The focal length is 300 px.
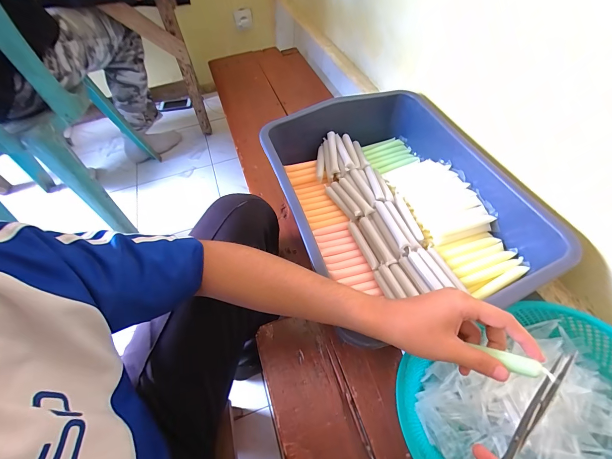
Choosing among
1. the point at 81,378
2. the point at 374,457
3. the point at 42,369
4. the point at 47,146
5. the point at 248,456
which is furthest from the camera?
the point at 47,146

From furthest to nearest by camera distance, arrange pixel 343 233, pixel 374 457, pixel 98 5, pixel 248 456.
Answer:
pixel 98 5 → pixel 248 456 → pixel 343 233 → pixel 374 457

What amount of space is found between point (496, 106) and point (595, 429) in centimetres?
77.2

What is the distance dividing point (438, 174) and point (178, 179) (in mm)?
959

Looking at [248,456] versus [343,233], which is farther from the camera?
[248,456]

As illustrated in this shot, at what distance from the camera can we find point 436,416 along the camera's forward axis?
1.335 ft

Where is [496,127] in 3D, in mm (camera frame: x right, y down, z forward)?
(558, -297, 865)

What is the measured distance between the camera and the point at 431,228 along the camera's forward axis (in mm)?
529

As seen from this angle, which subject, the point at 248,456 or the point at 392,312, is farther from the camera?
the point at 248,456

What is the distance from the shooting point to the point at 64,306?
9.16 inches

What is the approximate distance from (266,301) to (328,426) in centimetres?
23.3

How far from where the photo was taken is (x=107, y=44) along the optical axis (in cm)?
88.5

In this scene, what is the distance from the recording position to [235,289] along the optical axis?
35.5cm

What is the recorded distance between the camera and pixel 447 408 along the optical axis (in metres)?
0.41

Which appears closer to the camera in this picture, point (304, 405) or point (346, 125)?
point (304, 405)

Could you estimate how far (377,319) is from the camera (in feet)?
0.96

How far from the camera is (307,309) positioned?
1.075 ft

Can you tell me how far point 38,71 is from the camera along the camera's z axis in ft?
2.23

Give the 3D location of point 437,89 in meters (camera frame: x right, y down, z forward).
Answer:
(0.364, -0.388, 0.817)

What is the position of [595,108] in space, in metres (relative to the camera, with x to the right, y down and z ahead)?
(0.746, -0.312, 0.761)

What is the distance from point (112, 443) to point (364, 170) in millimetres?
574

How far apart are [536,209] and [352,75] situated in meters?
0.64

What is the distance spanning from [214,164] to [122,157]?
435mm
